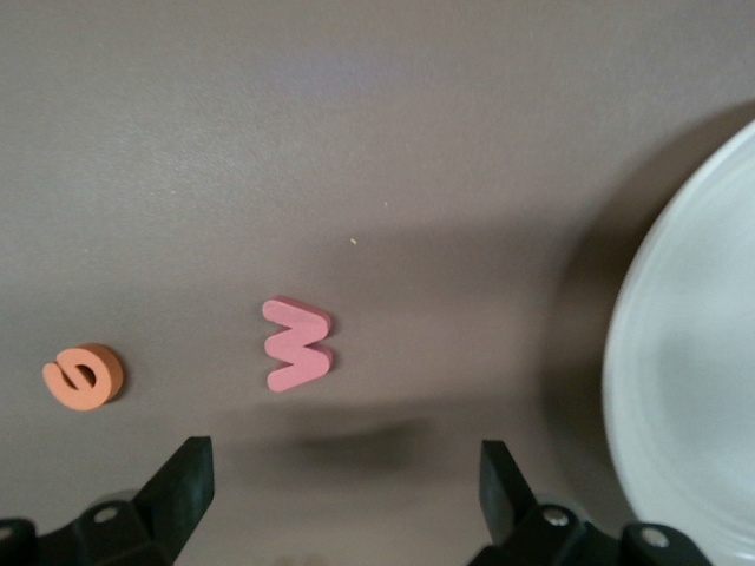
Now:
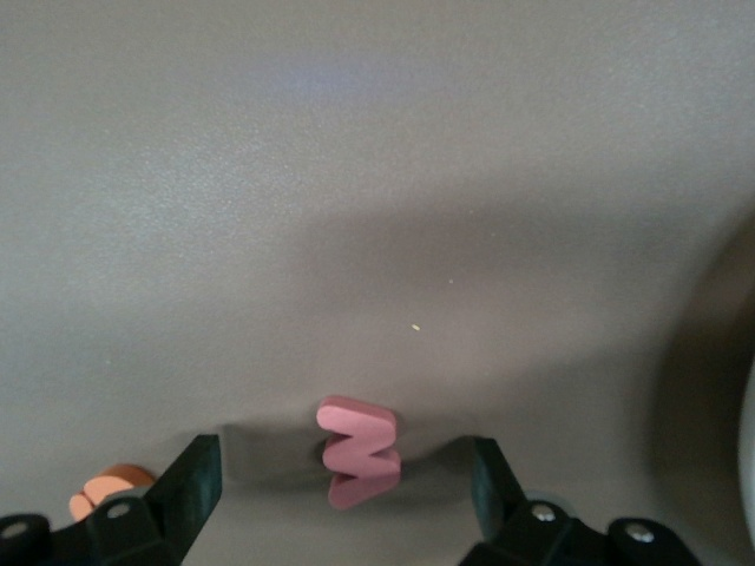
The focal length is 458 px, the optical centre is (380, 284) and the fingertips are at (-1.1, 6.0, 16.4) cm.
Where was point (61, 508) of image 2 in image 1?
[36, 378]
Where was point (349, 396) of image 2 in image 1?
[292, 297]
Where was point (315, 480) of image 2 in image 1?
[257, 363]
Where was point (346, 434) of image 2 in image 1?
[285, 326]
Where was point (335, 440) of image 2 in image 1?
[276, 330]
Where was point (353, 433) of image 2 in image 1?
[291, 325]
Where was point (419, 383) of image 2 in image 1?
[352, 290]
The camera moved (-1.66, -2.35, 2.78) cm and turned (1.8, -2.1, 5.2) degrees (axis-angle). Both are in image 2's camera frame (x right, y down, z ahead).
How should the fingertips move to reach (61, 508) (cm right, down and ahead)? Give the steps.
Match in image 1: (36, 378)
Lens distortion: small
Without the rotation = (36, 378) rotated by (-1.8, 2.1, -5.2) degrees = (69, 420)
Shift in y = 420 - 508 = -88 px
Pixels from centre = 420 - 284 = 136 px
Depth = (focal length * move down - pixels from centre * move ahead) / shift = (458 * (-2.35) - 136 * 2.78) / (-88) = (-1076.3 - 378.08) / (-88) = -1454.38 / (-88) = 16.5 cm
Right of the camera ≈ -11.6 cm
Down from the camera ≈ 8.2 cm
From the fingertips = (right, down, depth) - fingertips = (-11.6, 8.2, 16.5) - (-1.1, 6.0, 16.4) = (-10.5, 2.2, 0.1) cm
Would closing now pinch that exact spot? no
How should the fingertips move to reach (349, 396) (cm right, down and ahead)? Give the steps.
Match in image 1: (292, 297)
Lens distortion: small
Without the rotation = (292, 297) rotated by (-1.8, 2.1, -5.2) degrees = (311, 318)
Shift in y = 318 - 396 = -78 px
Pixels from centre = 318 - 284 = 34 px
Depth = (focal length * move down - pixels from centre * move ahead) / shift = (458 * (-2.35) - 34 * 2.78) / (-78) = (-1076.3 - 94.52) / (-78) = -1170.82 / (-78) = 15.0 cm
Right of the camera = (x - centre x) * depth / focal length = (349 - 380) * 15.0 / 458 = -1.0 cm
Down from the camera = (y - centre y) * depth / focal length = (396 - 284) * 15.0 / 458 = 3.7 cm
From the fingertips = (right, down, depth) - fingertips = (-1.0, 3.7, 15.0) - (-1.1, 6.0, 16.4) = (0.1, -2.3, -1.4) cm
Would closing now pinch that exact spot? no
